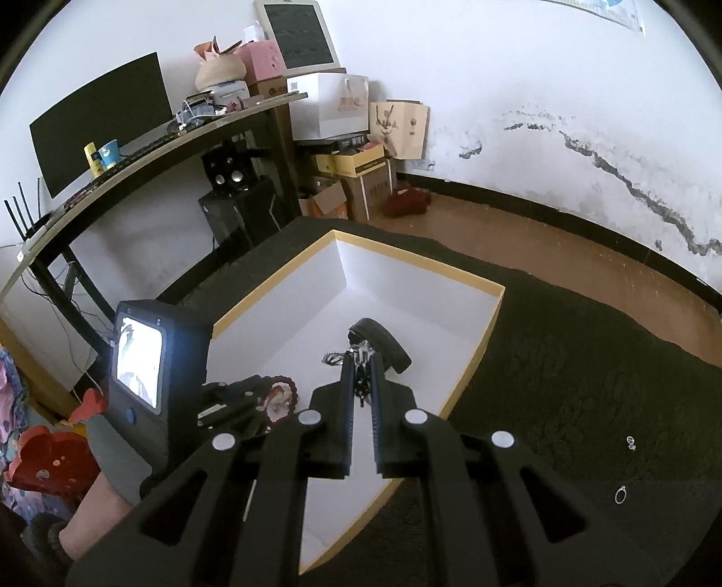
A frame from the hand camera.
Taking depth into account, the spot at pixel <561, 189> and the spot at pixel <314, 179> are 131.8 centimetres apart.
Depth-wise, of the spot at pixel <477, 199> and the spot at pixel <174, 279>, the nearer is the spot at pixel <174, 279>.
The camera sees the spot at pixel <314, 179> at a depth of 133.9 centimetres.
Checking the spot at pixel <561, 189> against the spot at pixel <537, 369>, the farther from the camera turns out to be the spot at pixel <561, 189>.
